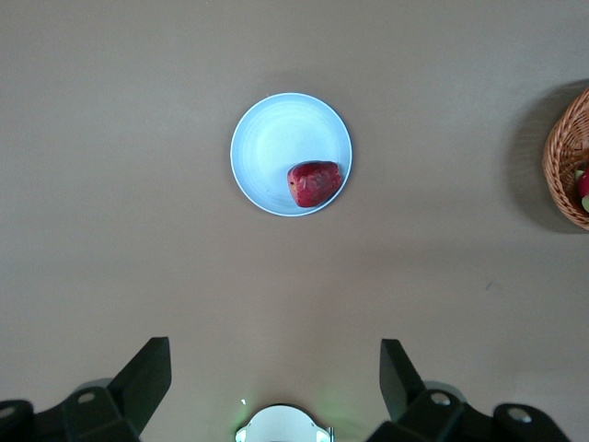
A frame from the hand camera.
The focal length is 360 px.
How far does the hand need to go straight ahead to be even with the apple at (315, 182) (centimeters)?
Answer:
40.5
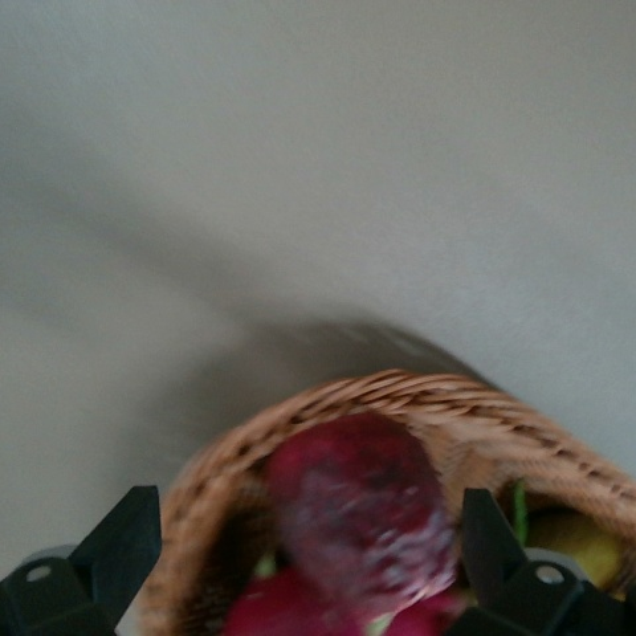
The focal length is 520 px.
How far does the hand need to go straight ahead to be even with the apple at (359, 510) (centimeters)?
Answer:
3.9
